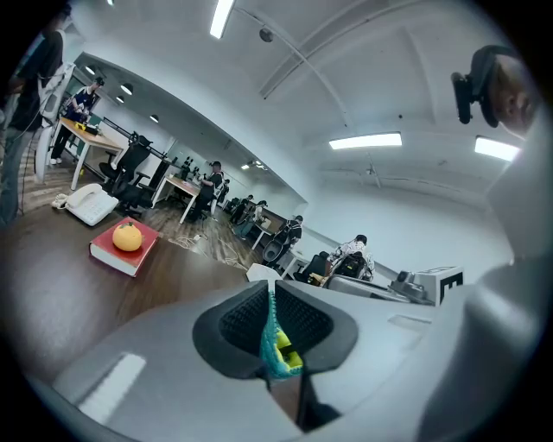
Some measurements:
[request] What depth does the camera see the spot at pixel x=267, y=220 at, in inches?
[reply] Approximately 177.9 inches.
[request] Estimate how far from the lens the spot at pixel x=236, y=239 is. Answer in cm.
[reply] About 392.8 centimeters from the camera.
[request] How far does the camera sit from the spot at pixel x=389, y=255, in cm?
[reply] That's 183.6 centimeters.
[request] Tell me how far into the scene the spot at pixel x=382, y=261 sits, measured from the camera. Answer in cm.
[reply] Roughly 189.3 centimeters.
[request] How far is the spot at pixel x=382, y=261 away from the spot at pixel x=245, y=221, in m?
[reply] Estimated: 3.991 meters.
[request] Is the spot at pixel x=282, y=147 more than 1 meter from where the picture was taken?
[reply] yes
